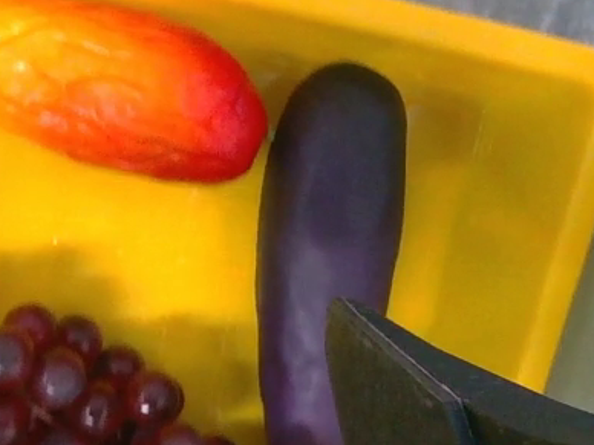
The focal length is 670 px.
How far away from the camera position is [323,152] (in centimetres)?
23.1

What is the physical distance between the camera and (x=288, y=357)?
0.243 metres

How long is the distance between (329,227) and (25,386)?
4.55 inches

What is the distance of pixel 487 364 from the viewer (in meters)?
0.257

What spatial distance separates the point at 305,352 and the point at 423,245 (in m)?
0.077

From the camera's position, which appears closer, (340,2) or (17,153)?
(340,2)

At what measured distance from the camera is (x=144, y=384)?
0.758 ft

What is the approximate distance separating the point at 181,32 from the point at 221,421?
6.30 inches

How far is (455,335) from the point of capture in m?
0.277

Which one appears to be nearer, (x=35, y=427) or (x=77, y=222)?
(x=35, y=427)

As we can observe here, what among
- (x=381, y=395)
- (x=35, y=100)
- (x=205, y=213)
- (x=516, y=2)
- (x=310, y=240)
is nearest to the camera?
(x=381, y=395)

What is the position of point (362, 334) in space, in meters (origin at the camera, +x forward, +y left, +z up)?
(0.124, -0.011, -0.020)

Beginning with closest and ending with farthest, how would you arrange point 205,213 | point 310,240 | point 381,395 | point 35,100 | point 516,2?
point 381,395 < point 35,100 < point 310,240 < point 205,213 < point 516,2

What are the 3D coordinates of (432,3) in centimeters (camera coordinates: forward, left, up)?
(27.6, -5.2, 8.6)

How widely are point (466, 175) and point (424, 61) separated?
2.72 inches

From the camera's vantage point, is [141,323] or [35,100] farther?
[141,323]

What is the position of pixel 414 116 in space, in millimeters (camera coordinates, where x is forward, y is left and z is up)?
(276, -45, 42)

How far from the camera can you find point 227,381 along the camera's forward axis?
0.904 ft

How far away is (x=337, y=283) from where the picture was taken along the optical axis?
236 millimetres

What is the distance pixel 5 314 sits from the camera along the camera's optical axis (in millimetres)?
245

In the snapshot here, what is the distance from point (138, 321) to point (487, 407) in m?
0.195

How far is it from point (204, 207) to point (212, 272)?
0.027 metres

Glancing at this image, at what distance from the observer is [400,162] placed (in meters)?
0.238
